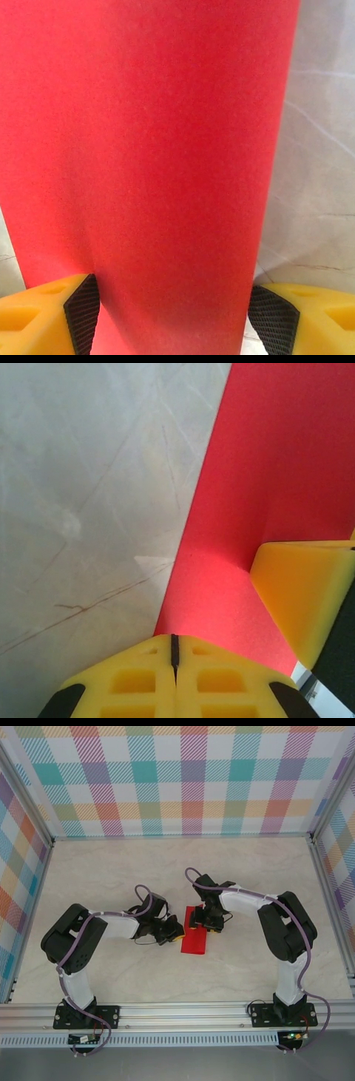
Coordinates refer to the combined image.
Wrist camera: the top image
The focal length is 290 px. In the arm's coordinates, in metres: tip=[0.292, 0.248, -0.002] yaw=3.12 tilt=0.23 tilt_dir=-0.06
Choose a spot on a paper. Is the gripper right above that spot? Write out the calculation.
Paper: at (135, 133)
Where the gripper would land: (180, 288)
Offset right in the image ~ -0.009 m
Offset up in the image ~ 0.052 m
Image right, in the arm's axes = (cos(yaw), sin(yaw)) = (cos(3.12), sin(3.12)) = (-1.000, 0.022)
Image up, in the arm's axes = (-sin(yaw), cos(yaw)) = (-0.022, -1.000)
Move = offset right * image right + offset up * image up = -0.009 * (-1.000, 0.022) + 0.052 * (-0.022, -1.000) = (0.008, -0.052) m
Goal = tip + move = (0.292, 0.248) + (0.008, -0.052) = (0.300, 0.196) m
Distance to move = sqrt(0.008**2 + (-0.052)**2) = 0.053 m
Lined up (within 0.02 m)? 0.053 >= 0.02, so no
